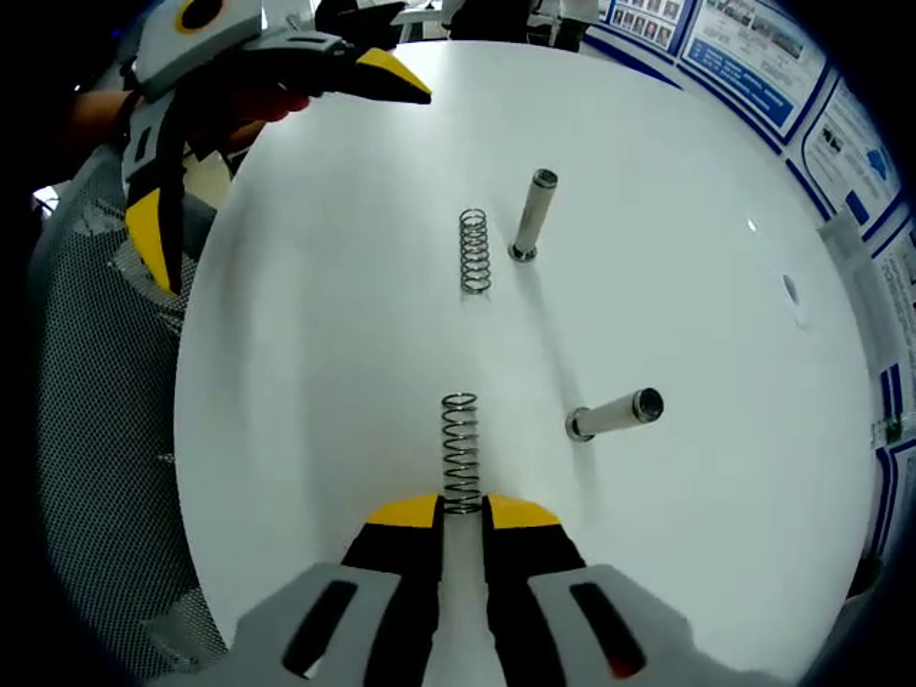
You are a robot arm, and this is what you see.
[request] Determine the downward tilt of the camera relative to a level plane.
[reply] 69 degrees
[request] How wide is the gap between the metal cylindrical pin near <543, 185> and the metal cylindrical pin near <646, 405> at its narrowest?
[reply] 3.3 in
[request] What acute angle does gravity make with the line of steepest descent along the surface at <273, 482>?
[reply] 90 degrees
